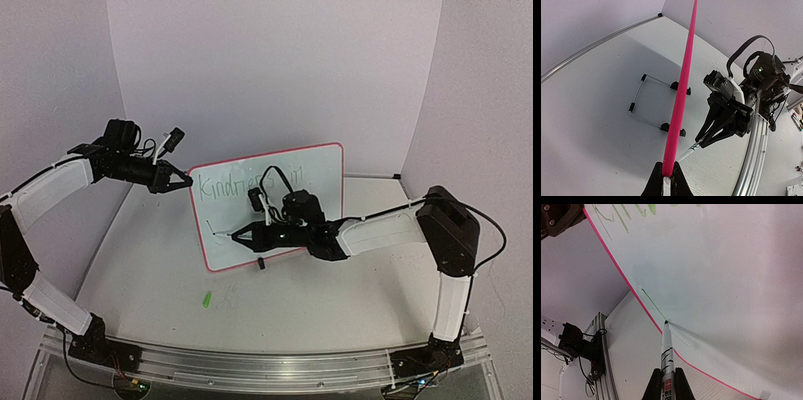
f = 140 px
Ranking the short green stroke seen at <653, 303> and the surface at <746, 312> by distance from the camera, which comes out farther?
Answer:
The short green stroke seen at <653, 303>.
Ranking the white marker seen at <666, 347> and the surface at <588, 376> by distance from the camera, which comes out farther?
Answer:
The surface at <588, 376>.
Ranking the surface at <633, 373> and the surface at <733, 352> by distance from the camera, which comes out farther?
Answer:
The surface at <633, 373>.
Ranking the surface at <755, 334> and the surface at <649, 376> by distance from the camera, which comes out farther?
Answer:
The surface at <649, 376>.
What is the true 3D distance from the short green stroke seen at <653, 303> to the surface at <633, 373>?
Answer:
About 0.256 m.
Could you estimate how far the surface at <637, 263> is from the camera?
Answer:
About 0.103 m.
What is the distance between the white marker seen at <666, 347> and the surface at <637, 263>, measured point to point?
Answer:
About 0.070 m.
